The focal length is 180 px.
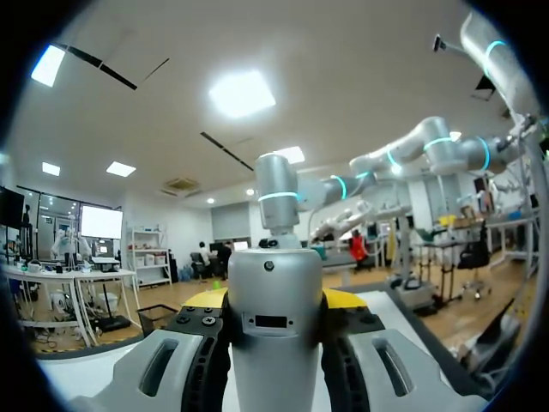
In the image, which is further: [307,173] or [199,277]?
[199,277]

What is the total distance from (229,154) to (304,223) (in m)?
2.752

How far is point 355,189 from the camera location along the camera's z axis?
67.5 centimetres

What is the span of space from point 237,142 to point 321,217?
3.059 m

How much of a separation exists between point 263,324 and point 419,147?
65.4 centimetres

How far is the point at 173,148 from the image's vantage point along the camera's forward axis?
2562 millimetres

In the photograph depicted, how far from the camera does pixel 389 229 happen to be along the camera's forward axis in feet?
13.902

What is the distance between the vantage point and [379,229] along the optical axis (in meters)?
4.574

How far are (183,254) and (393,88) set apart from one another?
614.3cm

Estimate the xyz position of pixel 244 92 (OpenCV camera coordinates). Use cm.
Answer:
(-37.3, -129.2, 162.2)

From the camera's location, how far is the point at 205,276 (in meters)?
4.894

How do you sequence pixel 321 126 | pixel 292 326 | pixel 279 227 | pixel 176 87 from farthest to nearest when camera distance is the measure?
pixel 321 126, pixel 176 87, pixel 279 227, pixel 292 326

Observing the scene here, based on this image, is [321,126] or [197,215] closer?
[321,126]

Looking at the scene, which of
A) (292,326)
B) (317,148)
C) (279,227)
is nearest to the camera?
(292,326)

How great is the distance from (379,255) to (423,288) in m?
3.214

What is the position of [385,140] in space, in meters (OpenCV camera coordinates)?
(2.057, -1.390, 2.872)

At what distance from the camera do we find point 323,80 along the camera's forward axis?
1.629 m

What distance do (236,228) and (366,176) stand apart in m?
5.059

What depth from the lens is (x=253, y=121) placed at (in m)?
2.320

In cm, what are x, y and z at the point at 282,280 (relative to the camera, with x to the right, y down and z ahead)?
(0.2, 2.9, 7.3)

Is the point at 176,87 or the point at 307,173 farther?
the point at 307,173

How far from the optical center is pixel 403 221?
180.6cm

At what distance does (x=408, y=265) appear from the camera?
5.688ft
